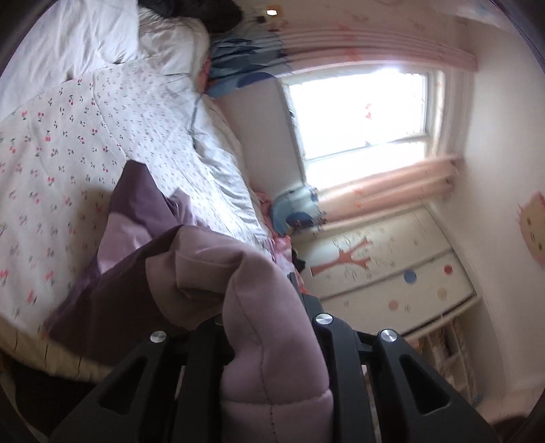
<question>Between the spot at pixel <312, 311> and the spot at pixel <302, 111>, how far is it?
(A) 342 cm
(B) 155 cm
(C) 508 cm
(D) 230 cm</question>
<answer>(B)</answer>
<question>Between the spot at pixel <244, 177> and the spot at pixel <350, 255>, how far is it?
(A) 72 cm
(B) 41 cm
(C) 128 cm</question>
<answer>(C)</answer>
<question>Between the spot at pixel <92, 238> and the spot at pixel <392, 291>, how far is it?
(A) 199 cm
(B) 134 cm</question>
<answer>(A)</answer>
<question>how much behind the spot at pixel <158, 153> is the spot at pixel <244, 177>
(A) 85 cm
(B) 42 cm</question>
<answer>(A)</answer>
<question>Give the depth of the spot at pixel <302, 111> relative to the camera.
(A) 41 cm
(B) 23 cm
(C) 75 cm
(D) 135 cm</question>
<answer>(D)</answer>
<question>Depth-wise, the spot at pixel <350, 255> or the spot at pixel <312, 311>: which comes first?
(A) the spot at pixel <350, 255>
(B) the spot at pixel <312, 311></question>
<answer>(B)</answer>
<question>Need the farther of the spot at pixel <92, 238> and the spot at pixel <392, 291> from the camera.
(A) the spot at pixel <392, 291>
(B) the spot at pixel <92, 238></question>
<answer>(A)</answer>
